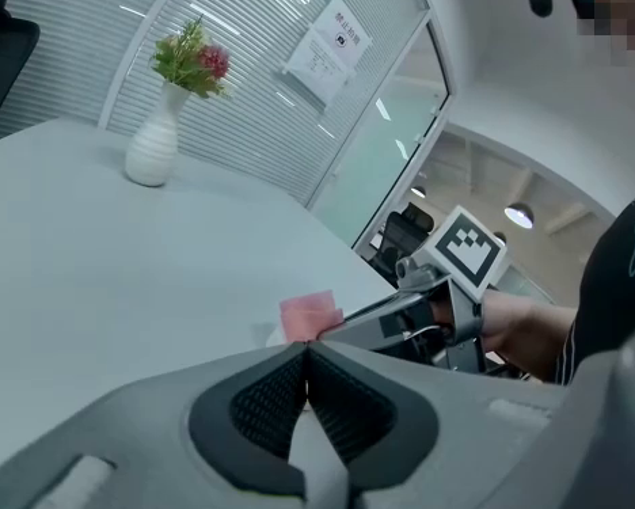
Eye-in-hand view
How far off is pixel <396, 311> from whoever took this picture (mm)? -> Roughly 171 mm.
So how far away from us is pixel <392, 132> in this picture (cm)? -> Estimated at 180.5 cm.
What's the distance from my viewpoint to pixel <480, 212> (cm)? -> 366.0 cm or so.
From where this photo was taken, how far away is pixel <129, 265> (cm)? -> Maybe 18.4 cm.
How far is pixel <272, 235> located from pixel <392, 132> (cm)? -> Roughly 198.3 cm in a straight line.
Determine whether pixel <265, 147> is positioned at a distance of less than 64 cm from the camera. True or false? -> False
